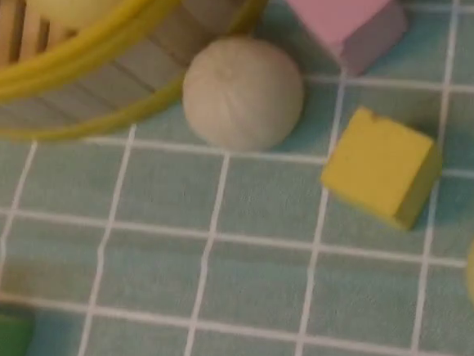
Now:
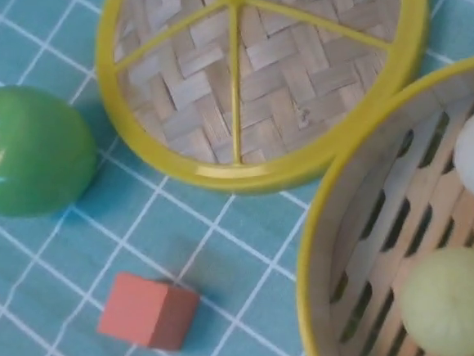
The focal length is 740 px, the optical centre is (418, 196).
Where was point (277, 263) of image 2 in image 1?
out of view
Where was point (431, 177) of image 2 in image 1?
out of view
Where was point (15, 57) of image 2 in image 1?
out of view
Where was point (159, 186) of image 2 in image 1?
out of view
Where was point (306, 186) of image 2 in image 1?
out of view
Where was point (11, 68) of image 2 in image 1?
out of view
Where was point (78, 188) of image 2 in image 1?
out of view
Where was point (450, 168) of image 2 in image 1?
out of view
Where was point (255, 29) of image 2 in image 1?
out of view
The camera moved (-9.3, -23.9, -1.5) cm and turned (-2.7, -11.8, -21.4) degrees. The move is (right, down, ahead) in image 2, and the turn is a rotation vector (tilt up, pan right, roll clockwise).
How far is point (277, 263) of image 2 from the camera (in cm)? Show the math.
Match in image 1: out of view, so can't triangulate
Depth ≈ 45.3 cm
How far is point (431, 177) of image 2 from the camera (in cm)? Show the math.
Match in image 1: out of view, so can't triangulate
Depth ≈ 39.7 cm
